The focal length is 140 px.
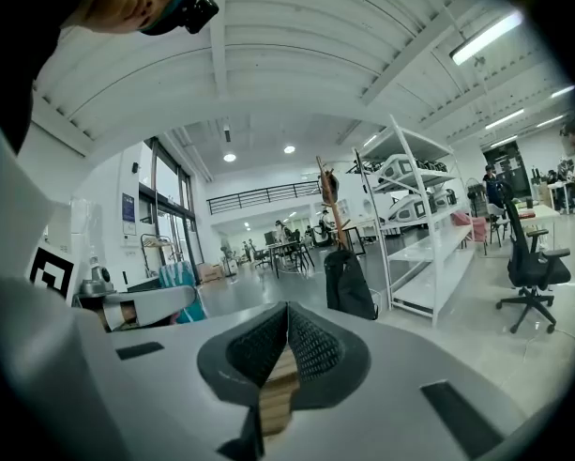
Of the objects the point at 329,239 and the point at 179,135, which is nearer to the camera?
the point at 179,135

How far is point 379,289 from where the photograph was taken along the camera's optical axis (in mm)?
1469

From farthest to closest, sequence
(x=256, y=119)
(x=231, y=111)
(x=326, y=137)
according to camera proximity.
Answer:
(x=326, y=137)
(x=256, y=119)
(x=231, y=111)

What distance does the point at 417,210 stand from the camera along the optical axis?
1060 millimetres

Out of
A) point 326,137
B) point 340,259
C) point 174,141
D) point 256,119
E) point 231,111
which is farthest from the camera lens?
point 326,137

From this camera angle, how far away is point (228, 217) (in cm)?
619.6

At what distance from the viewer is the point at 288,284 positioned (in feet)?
9.11

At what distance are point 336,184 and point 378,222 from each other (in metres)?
0.79

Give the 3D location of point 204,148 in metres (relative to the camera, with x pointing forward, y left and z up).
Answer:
(4.731, 3.335, 3.278)

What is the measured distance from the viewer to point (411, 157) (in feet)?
2.91

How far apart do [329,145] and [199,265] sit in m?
8.04

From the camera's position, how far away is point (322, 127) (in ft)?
17.02

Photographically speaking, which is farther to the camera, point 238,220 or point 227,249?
point 238,220

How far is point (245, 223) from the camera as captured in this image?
6.31 metres

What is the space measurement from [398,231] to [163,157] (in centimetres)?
816.0

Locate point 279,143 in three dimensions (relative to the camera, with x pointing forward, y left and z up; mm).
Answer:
(5838, 383, 3971)

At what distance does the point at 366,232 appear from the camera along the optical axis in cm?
482.3

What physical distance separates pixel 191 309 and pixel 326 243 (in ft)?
18.44

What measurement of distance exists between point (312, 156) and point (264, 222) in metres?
4.43

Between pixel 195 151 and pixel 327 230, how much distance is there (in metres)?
6.37

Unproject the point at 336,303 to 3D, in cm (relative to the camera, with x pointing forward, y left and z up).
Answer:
(86.4, -33.0, -49.5)

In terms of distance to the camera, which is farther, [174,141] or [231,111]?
[174,141]

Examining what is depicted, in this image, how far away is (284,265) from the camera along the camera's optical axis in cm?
457.4
